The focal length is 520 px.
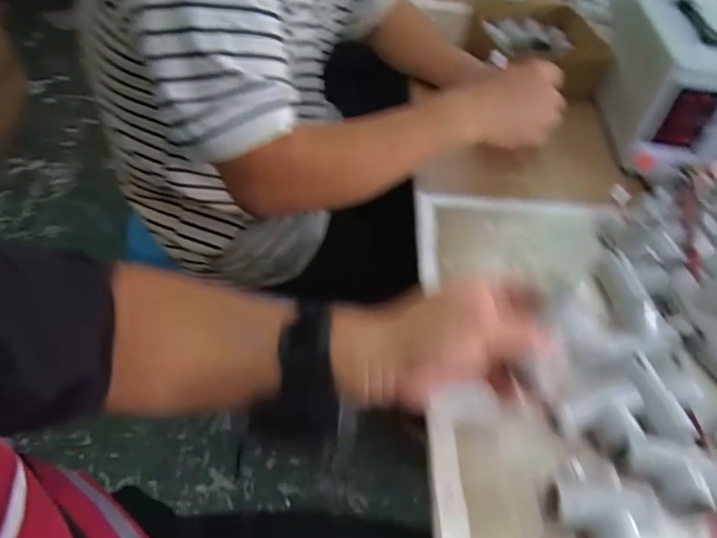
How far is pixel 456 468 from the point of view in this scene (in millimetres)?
403

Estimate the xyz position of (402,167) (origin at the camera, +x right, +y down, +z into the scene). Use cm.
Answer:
(4.4, -10.0, 51.8)

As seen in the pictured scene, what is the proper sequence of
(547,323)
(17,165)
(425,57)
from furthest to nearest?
(17,165) > (425,57) > (547,323)

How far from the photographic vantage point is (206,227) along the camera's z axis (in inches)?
29.80

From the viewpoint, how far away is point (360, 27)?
0.848m

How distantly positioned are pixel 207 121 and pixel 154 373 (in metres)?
0.248

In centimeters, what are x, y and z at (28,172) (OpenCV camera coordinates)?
(-108.9, -31.8, 176.6)

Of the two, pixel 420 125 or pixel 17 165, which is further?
pixel 17 165

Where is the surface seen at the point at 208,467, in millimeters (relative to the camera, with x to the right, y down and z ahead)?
(-324, 428, 1141)

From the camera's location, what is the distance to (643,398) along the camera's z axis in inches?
17.03

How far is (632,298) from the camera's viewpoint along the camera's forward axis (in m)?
0.506

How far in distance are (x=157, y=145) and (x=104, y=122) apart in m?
0.077

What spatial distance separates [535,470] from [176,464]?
3.089 ft

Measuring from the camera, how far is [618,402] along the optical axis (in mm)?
426

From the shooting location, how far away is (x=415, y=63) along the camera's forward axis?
890mm

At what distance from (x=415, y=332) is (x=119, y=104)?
0.501 m

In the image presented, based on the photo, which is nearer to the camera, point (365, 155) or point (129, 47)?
point (365, 155)

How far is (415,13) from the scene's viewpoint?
2.859 feet

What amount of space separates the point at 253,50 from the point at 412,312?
300 millimetres

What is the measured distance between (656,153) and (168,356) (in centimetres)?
62.9

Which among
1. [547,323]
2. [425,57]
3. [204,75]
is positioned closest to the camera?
[547,323]

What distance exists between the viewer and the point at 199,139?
0.505 metres

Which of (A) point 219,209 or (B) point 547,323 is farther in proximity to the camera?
(A) point 219,209
